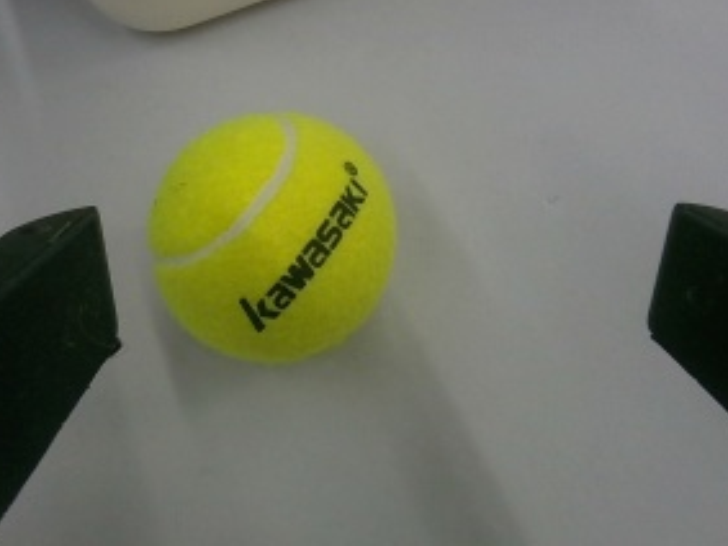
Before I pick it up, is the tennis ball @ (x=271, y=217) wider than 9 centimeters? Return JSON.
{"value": false}
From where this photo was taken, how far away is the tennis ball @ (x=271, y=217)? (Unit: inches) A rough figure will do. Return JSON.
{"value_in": 5}
